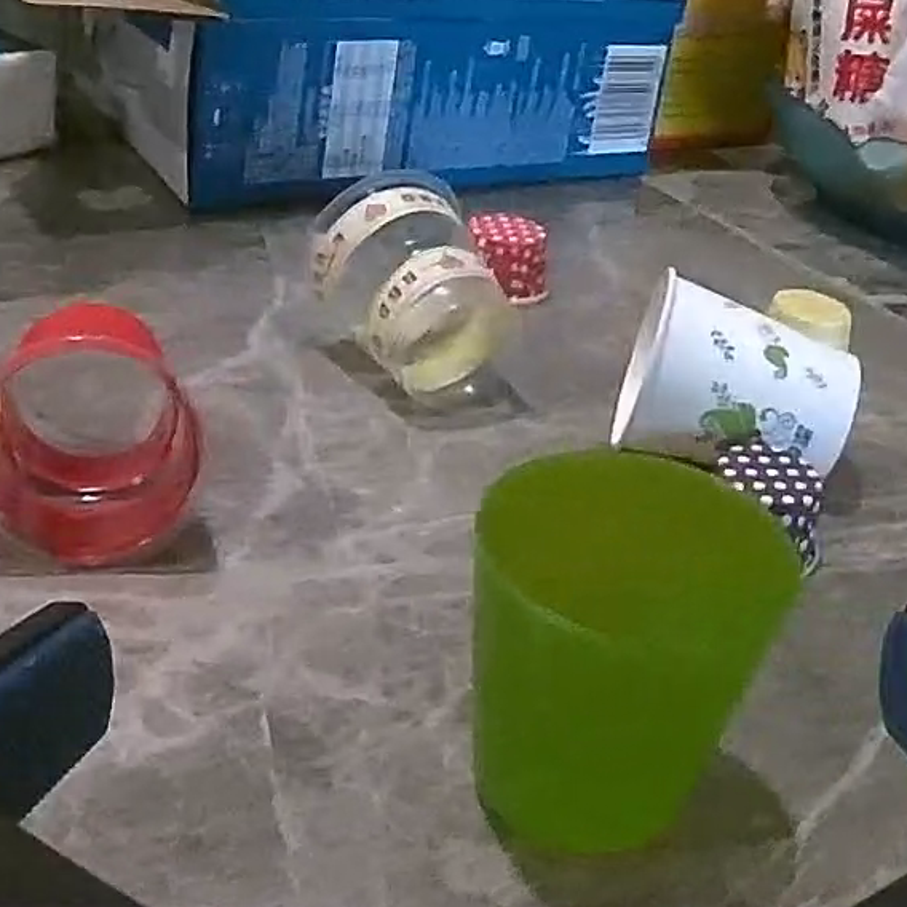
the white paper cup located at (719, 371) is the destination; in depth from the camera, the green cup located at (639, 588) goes farther
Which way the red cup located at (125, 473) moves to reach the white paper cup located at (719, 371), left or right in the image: right.
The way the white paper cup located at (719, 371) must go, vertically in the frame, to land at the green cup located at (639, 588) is down.
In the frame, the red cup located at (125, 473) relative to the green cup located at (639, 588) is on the left.
